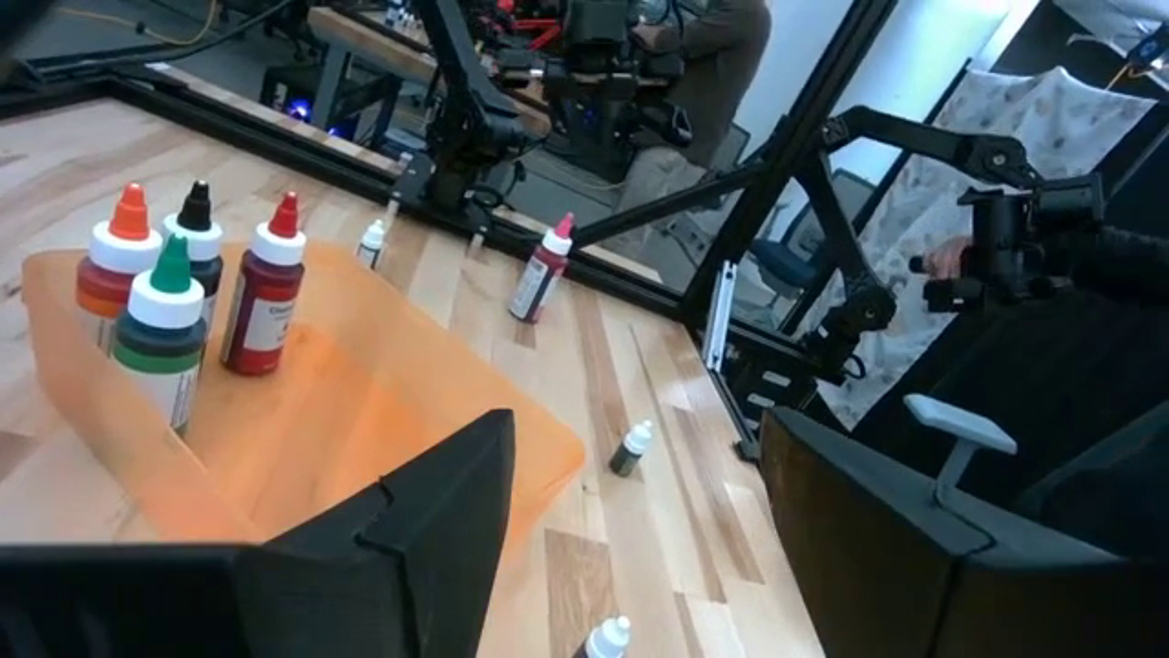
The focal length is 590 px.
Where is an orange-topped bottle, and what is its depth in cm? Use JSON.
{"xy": [123, 238], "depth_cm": 28.1}
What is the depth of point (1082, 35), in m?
2.568
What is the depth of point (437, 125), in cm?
71.7
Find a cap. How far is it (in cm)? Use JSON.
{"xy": [165, 307], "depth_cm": 26.3}
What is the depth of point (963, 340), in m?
2.259
